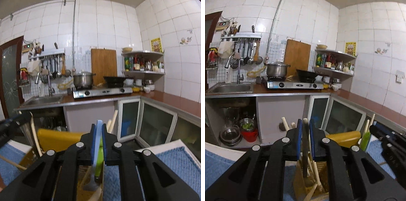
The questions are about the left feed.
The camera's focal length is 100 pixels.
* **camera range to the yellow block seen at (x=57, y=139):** 15 centimeters
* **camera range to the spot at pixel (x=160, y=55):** 119 centimeters
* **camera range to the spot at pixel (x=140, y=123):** 116 centimeters
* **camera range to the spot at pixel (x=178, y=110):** 61 centimeters
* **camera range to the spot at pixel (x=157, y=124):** 89 centimeters
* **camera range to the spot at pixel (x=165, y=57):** 116 centimeters
